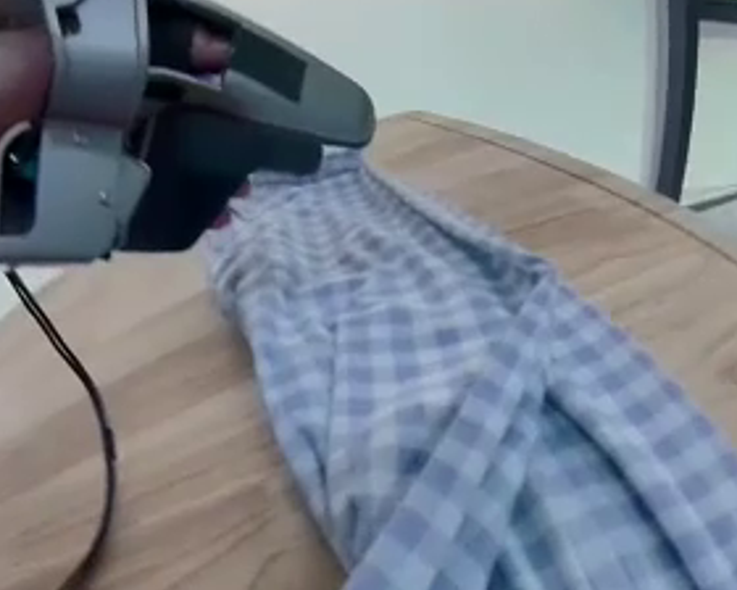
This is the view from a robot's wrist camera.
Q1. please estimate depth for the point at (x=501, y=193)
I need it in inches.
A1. I'd say 14.2 in.

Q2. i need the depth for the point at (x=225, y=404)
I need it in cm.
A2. Maybe 22.3 cm.

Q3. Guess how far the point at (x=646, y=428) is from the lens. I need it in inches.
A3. I'd say 5.9 in.

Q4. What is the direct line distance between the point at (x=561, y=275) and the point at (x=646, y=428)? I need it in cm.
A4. Approximately 11.8 cm.

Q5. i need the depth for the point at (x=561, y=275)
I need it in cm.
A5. The camera is 24.6 cm from the point at (x=561, y=275).

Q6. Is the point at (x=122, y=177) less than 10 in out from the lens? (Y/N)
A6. Y

